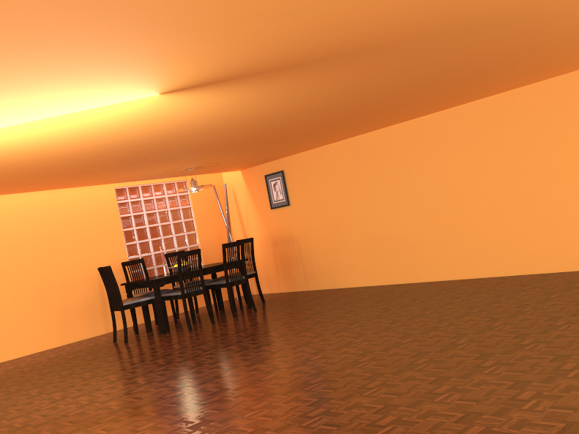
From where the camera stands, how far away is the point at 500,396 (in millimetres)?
2719

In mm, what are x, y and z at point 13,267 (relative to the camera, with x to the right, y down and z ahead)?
(-2998, 551, 7139)

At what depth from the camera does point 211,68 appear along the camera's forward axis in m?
3.25

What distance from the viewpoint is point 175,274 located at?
7.01 m

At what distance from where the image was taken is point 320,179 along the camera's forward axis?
308 inches

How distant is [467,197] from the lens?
21.0ft

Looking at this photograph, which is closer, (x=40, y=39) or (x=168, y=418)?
(x=40, y=39)

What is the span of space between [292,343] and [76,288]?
3704mm

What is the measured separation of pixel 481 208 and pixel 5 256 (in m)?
5.03

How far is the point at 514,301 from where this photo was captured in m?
4.80

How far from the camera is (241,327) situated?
20.1ft

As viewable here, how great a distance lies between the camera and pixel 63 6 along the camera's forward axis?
214 cm

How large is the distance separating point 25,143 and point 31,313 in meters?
3.47

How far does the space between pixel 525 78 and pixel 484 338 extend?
2590 mm

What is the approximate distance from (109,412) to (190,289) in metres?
2.96

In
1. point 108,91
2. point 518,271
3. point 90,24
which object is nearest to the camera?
point 90,24

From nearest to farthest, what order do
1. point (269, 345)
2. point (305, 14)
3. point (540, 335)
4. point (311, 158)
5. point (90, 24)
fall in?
1. point (90, 24)
2. point (305, 14)
3. point (540, 335)
4. point (269, 345)
5. point (311, 158)

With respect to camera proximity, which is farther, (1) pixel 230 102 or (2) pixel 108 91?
(1) pixel 230 102

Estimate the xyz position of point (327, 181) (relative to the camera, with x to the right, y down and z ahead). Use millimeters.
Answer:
(455, -418, 7745)

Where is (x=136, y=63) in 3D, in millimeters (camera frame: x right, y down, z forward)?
(-680, -683, 2927)

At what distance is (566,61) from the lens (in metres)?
4.92

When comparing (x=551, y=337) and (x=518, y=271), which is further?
(x=518, y=271)

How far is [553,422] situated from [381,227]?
4961 mm
